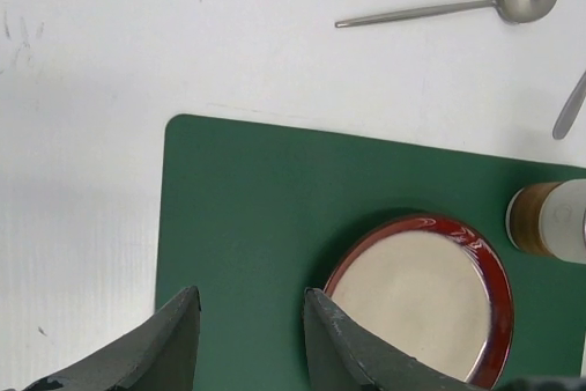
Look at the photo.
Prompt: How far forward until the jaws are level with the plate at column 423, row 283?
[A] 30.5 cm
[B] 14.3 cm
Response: B

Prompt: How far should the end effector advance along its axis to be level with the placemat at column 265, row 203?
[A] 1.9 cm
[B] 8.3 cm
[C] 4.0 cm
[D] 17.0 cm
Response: D

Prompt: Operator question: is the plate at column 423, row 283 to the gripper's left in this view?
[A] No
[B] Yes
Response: A

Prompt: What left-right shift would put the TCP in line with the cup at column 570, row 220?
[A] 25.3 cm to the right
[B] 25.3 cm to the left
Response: A

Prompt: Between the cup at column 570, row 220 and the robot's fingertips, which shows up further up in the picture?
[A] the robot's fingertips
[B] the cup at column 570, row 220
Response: B

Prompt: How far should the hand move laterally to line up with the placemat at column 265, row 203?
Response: 0.9 cm to the right

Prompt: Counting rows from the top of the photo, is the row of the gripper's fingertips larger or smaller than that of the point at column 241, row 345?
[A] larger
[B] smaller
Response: B

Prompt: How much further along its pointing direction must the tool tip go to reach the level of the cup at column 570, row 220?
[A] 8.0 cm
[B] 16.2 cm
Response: B

